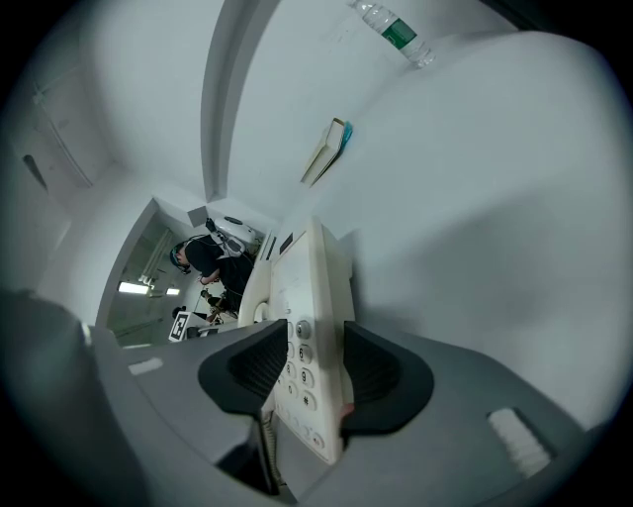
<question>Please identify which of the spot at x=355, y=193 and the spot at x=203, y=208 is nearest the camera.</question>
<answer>The spot at x=355, y=193</answer>
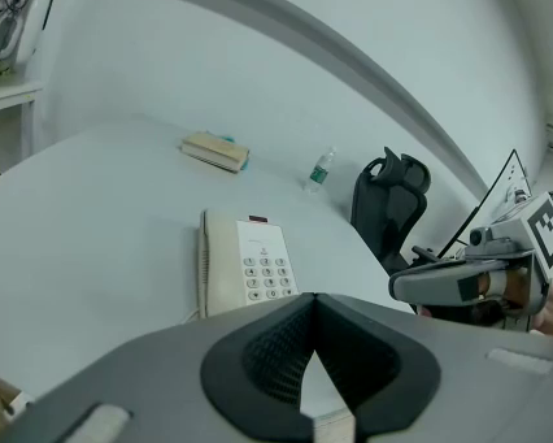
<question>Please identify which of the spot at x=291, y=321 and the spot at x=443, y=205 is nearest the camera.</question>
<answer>The spot at x=291, y=321</answer>
